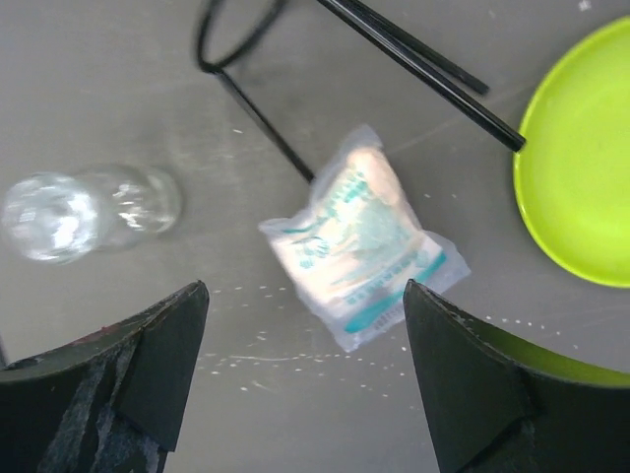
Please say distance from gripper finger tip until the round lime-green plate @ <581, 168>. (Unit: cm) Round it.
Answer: Around 19 cm
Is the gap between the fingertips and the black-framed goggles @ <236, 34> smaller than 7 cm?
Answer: Nope
